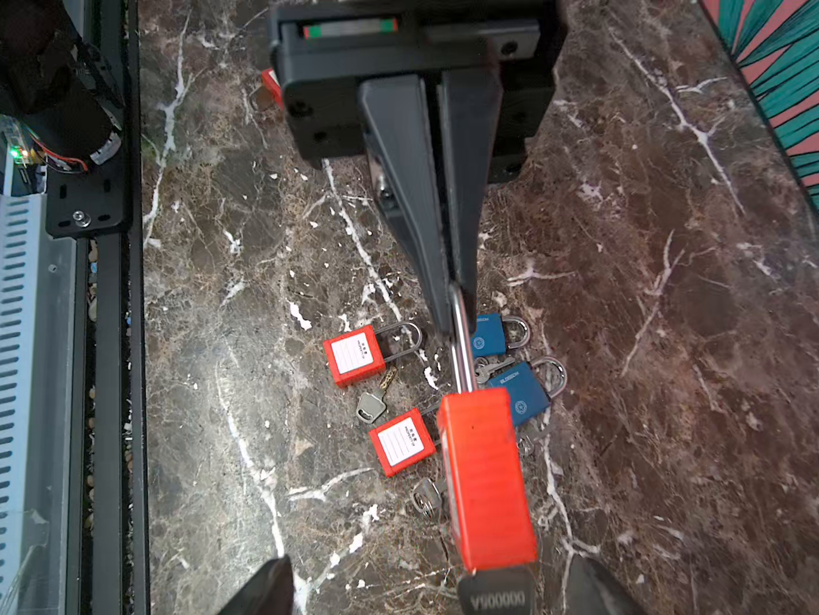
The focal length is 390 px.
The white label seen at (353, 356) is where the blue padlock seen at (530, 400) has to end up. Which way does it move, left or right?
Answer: left
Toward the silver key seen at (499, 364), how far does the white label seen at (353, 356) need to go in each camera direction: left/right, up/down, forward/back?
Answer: right 5.1 inches / down 0.3 inches / forward 0.8 inches
